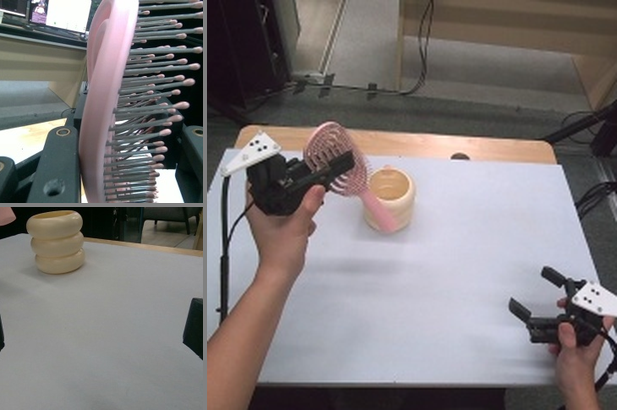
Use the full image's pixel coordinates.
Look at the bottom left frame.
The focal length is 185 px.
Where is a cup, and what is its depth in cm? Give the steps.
Location: (57, 242)
Opposite edges: (31, 245), (83, 239)
Span in pixels = √((83 - 31)² + (245 - 239)²) = 52 px
Actual span ≈ 9.7 cm
Depth = focal length × actual span / span in pixels = 185 × 9.7 / 52 = 34.5 cm
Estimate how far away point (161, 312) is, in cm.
22.9
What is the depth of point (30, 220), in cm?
32.1
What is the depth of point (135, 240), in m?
1.96
